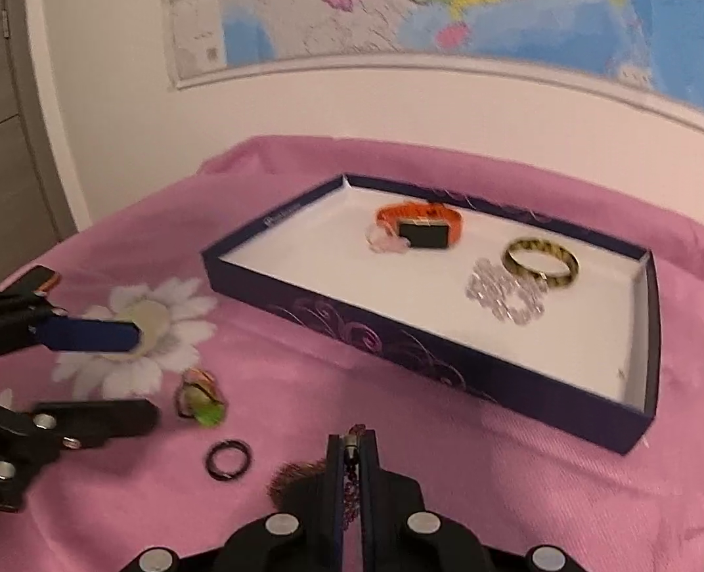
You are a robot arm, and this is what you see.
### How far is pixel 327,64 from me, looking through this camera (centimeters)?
Roughly 45.8 cm.

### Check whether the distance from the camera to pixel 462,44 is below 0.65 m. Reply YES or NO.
YES.

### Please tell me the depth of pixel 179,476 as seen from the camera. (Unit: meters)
Depth: 0.162 m.

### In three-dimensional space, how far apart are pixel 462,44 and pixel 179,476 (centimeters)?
roughly 44.3 cm

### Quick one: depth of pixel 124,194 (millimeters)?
It's 940 mm away.

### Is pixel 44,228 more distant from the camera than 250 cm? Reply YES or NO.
NO.

